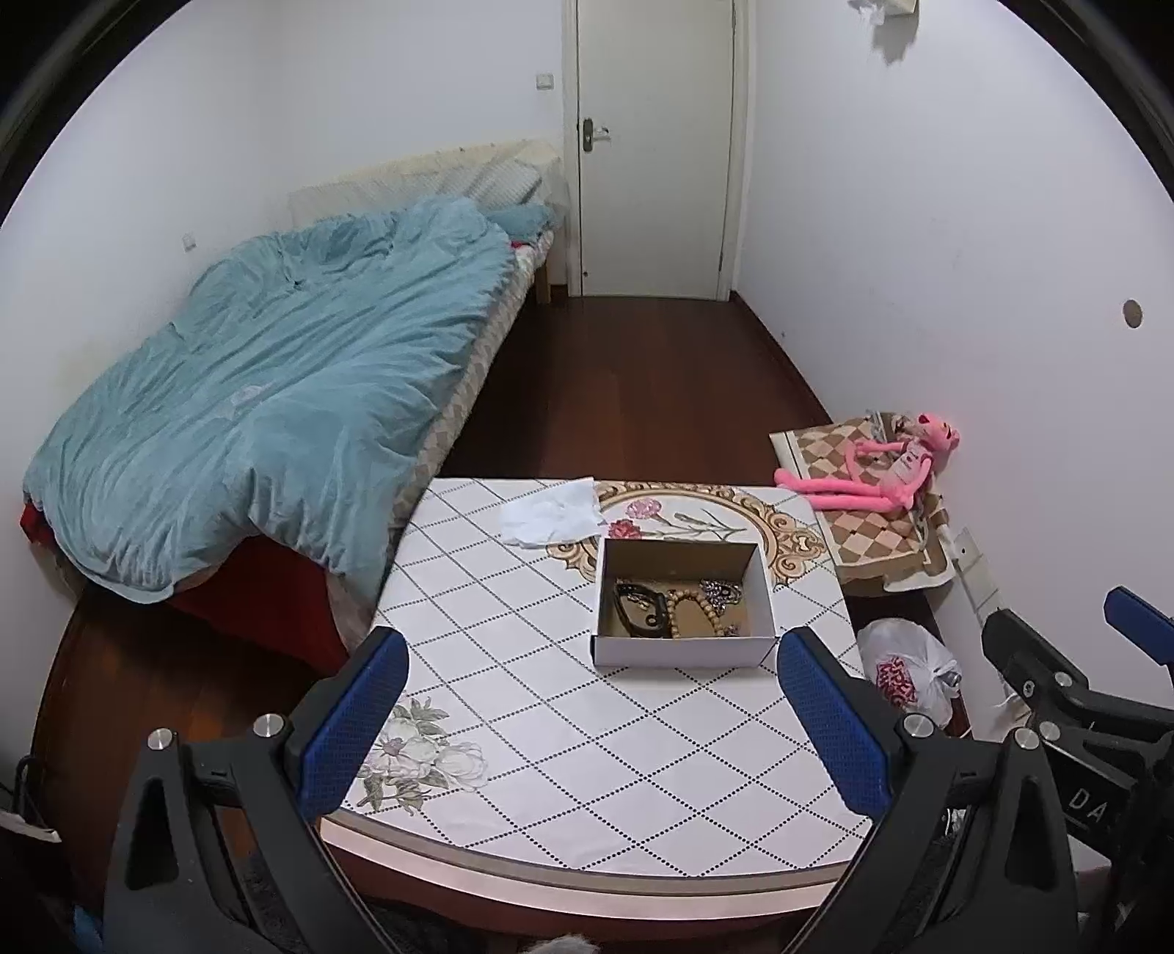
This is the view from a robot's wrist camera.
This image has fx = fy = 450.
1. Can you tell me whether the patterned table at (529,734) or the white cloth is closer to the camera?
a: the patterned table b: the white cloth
a
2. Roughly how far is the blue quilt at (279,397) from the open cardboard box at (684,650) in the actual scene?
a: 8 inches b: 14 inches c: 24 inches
c
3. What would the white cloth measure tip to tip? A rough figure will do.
5 inches.
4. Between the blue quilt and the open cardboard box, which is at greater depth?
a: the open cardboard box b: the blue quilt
b
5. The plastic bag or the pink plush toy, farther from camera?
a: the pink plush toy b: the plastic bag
a
